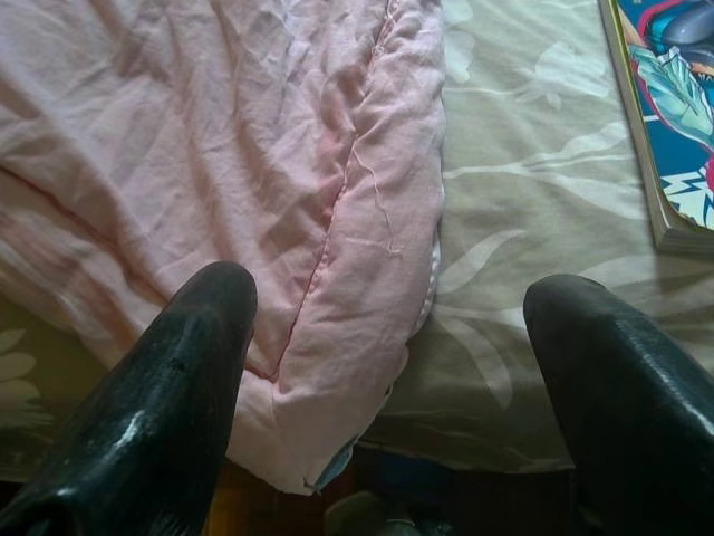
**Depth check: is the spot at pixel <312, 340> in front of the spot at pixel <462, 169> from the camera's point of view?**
yes

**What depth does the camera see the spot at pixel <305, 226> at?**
From the viewpoint of this photo, the spot at pixel <305, 226> is 7.8 in away.

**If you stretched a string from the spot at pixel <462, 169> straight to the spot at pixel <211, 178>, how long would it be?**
distance from the spot at pixel <462, 169> to the spot at pixel <211, 178> is roughly 4.9 in

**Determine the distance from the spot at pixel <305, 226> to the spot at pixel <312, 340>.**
The distance separating the spot at pixel <305, 226> and the spot at pixel <312, 340> is roughly 2.0 in.

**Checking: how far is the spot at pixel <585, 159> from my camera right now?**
The distance from the camera to the spot at pixel <585, 159> is 9.3 in.

